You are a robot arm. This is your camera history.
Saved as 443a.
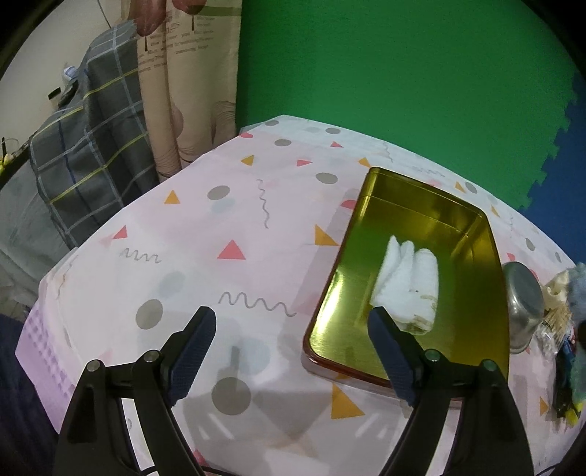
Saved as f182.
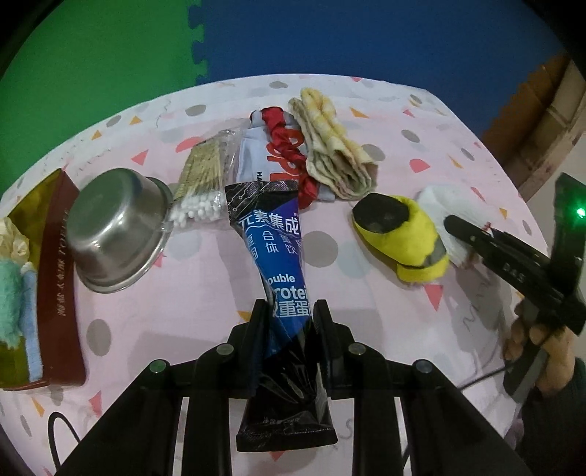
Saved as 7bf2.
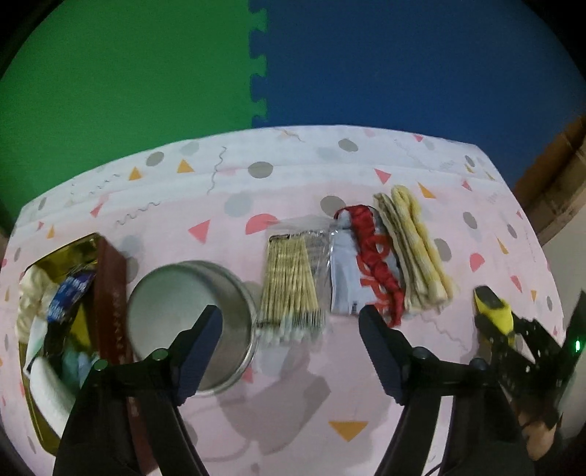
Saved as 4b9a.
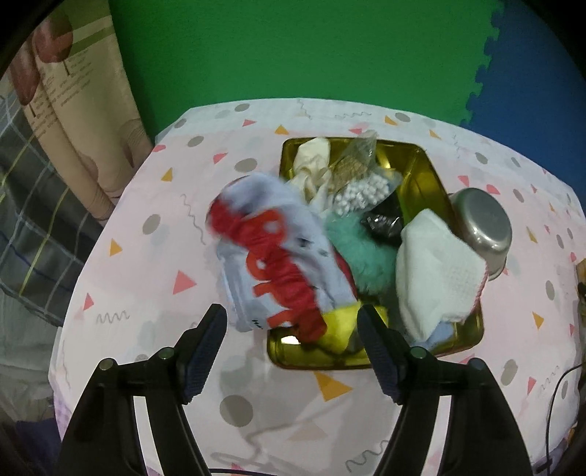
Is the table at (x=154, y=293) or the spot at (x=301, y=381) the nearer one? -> The spot at (x=301, y=381).
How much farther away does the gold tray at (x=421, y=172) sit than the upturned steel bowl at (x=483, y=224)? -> 56 millimeters.
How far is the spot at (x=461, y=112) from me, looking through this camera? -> 304 millimeters.
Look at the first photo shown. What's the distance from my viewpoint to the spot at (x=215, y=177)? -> 311 millimeters.
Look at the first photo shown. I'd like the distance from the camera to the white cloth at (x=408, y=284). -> 168 millimeters.
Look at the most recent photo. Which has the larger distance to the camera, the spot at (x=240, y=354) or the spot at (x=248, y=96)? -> The spot at (x=248, y=96).
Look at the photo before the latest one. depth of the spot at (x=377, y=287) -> 180 millimeters.
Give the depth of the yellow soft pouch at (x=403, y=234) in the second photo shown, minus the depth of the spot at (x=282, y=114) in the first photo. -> -351 millimeters.
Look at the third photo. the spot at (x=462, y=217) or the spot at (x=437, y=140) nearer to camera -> The spot at (x=462, y=217).
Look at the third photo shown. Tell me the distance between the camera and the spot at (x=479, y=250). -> 239 millimeters.
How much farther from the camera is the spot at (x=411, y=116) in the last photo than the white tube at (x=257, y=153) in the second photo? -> 150 millimeters.
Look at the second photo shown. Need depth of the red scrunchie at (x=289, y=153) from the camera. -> 182 millimeters.
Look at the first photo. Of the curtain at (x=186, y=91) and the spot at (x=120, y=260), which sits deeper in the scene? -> The curtain at (x=186, y=91).
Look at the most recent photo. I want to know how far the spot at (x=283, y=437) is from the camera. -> 142 millimeters.
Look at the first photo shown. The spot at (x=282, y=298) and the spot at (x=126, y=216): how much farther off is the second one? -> 61 millimeters.
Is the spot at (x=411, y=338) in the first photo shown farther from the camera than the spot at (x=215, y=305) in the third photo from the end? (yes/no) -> No.
